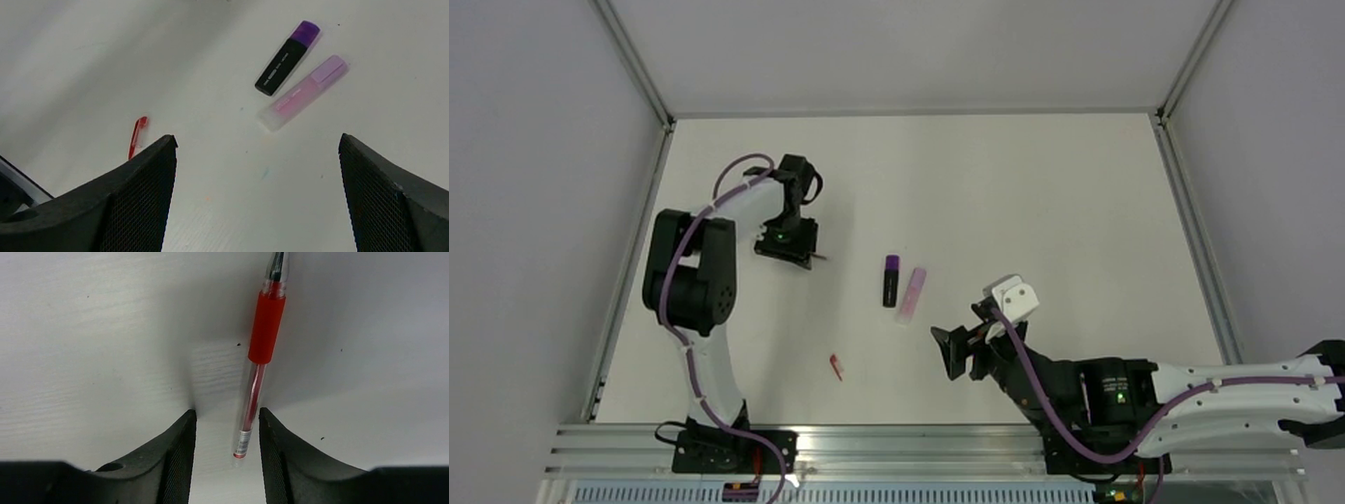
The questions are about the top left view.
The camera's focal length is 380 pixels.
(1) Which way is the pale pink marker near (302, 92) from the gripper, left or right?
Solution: right
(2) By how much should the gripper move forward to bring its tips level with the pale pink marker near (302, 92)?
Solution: roughly 18.8 centimetres
